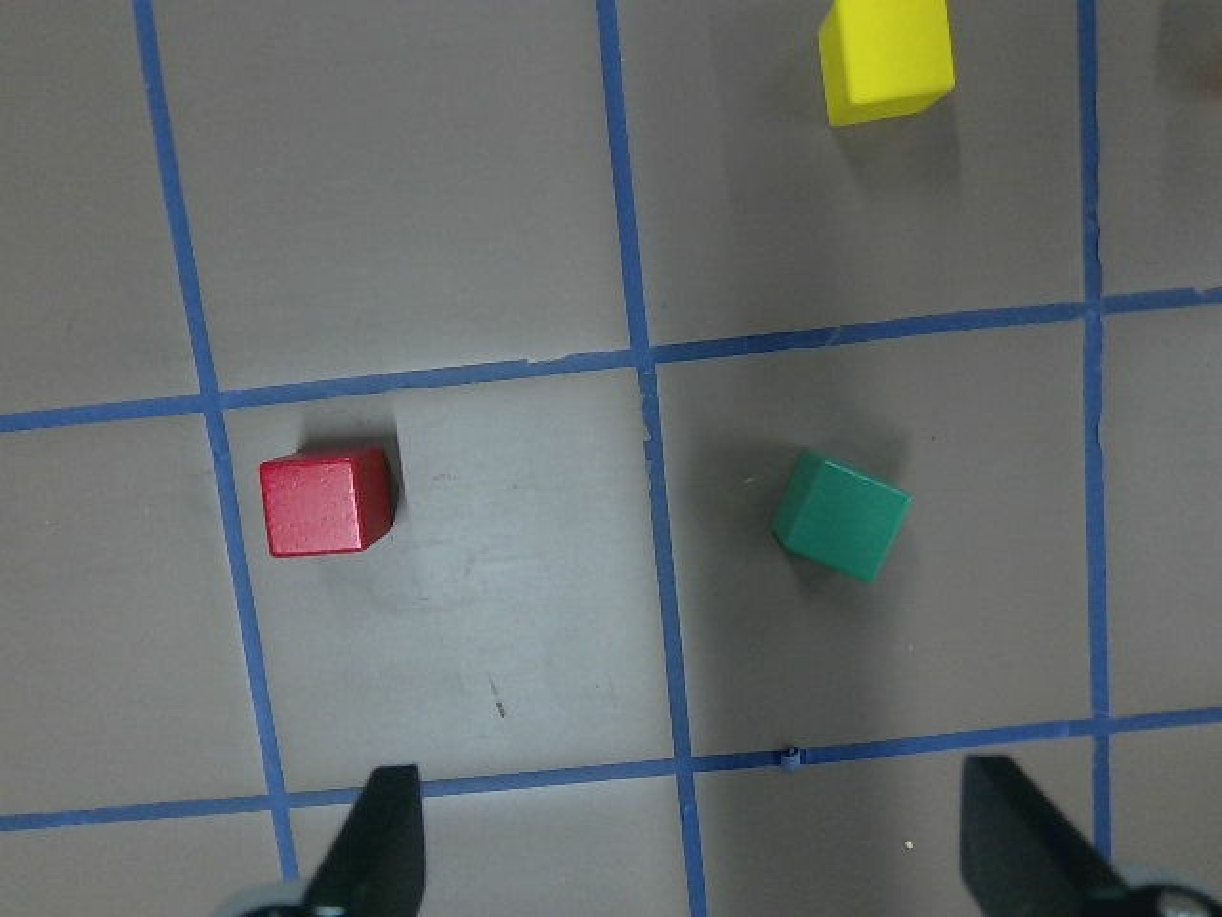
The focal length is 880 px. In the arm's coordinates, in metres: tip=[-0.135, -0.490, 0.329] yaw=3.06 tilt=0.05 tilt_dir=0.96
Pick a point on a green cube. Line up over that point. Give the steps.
Green cube: at (837, 520)
Going straight down, the gripper lands at: (653, 477)
Offset right in the picture ~ 0.090 m
Offset up in the picture ~ -0.015 m
Picture right, in the arm's axes = (cos(yaw), sin(yaw)) = (cos(3.06), sin(3.06)) = (-0.997, 0.082)
Picture up, in the arm's axes = (-sin(yaw), cos(yaw)) = (-0.082, -0.997)
Move = offset right * picture right + offset up * picture up = 0.090 * (-0.997, 0.082) + (-0.015) * (-0.082, -0.997) = (-0.088, 0.022) m
Target = tip + move = (-0.135, -0.490) + (-0.088, 0.022) = (-0.223, -0.468) m
Length of the move = sqrt((-0.088)**2 + 0.022**2) = 0.091 m
Lined up before the move (within 0.02 m)? 0.091 >= 0.02, so no
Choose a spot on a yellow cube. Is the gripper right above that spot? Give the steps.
Yellow cube: at (884, 48)
Going straight down, the gripper lands at: (653, 477)
Offset right in the picture ~ 0.108 m
Offset up in the picture ~ 0.209 m
Picture right, in the arm's axes = (cos(yaw), sin(yaw)) = (cos(3.06), sin(3.06)) = (-0.997, 0.082)
Picture up, in the arm's axes = (-sin(yaw), cos(yaw)) = (-0.082, -0.997)
Move = offset right * picture right + offset up * picture up = 0.108 * (-0.997, 0.082) + 0.209 * (-0.082, -0.997) = (-0.125, -0.200) m
Target = tip + move = (-0.135, -0.490) + (-0.125, -0.200) = (-0.260, -0.690) m
Length of the move = sqrt((-0.125)**2 + (-0.200)**2) = 0.236 m
Lined up (within 0.02 m)? 0.236 >= 0.02, so no
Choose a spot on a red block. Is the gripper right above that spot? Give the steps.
Red block: at (325, 497)
Going straight down, the gripper lands at: (653, 477)
Offset right in the picture ~ -0.166 m
Offset up in the picture ~ 0.000 m
Picture right, in the arm's axes = (cos(yaw), sin(yaw)) = (cos(3.06), sin(3.06)) = (-0.997, 0.082)
Picture up, in the arm's axes = (-sin(yaw), cos(yaw)) = (-0.082, -0.997)
Move = offset right * picture right + offset up * picture up = -0.166 * (-0.997, 0.082) + 0.000 * (-0.082, -0.997) = (0.166, -0.014) m
Target = tip + move = (-0.135, -0.490) + (0.166, -0.014) = (0.031, -0.504) m
Length of the move = sqrt(0.166**2 + (-0.014)**2) = 0.167 m
Lined up (within 0.02 m)? 0.167 >= 0.02, so no
